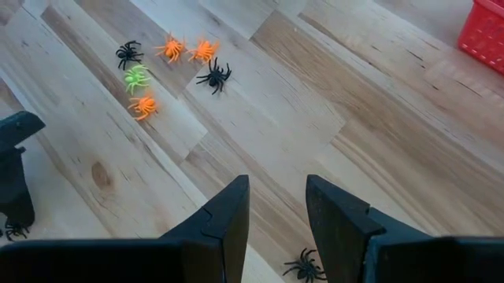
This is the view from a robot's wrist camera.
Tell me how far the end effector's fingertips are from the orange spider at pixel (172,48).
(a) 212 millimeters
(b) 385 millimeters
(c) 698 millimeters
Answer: a
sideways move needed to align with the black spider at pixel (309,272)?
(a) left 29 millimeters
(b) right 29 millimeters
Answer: b
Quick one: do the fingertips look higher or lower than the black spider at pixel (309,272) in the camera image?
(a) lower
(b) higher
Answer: b
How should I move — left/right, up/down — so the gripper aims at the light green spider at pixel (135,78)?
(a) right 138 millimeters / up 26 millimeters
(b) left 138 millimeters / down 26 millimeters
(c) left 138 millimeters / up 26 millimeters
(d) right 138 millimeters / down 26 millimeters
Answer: c
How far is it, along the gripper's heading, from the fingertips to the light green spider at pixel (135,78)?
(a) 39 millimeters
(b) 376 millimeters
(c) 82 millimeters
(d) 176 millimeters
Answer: d
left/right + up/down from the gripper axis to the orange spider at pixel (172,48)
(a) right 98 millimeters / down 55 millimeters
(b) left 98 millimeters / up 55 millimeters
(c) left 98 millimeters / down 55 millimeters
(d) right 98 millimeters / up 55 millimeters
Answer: b
